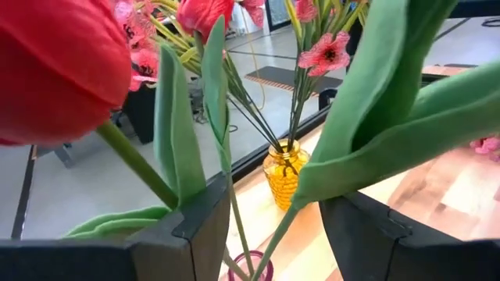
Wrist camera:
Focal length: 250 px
- forward TCP travel left to the yellow vase at pixel (283, 164): 223 mm
- the green leaf at pixel (176, 141) camera distance: 81 mm
- alignment offset from the gripper axis to the green leaf at pixel (176, 141): Left: 34 mm and up: 28 mm
- closer object to fingertips the pink flower at pixel (302, 16) vs the red flower at pixel (326, 57): The red flower
- the yellow vase at pixel (283, 164) sideways correction: Right: 33 mm
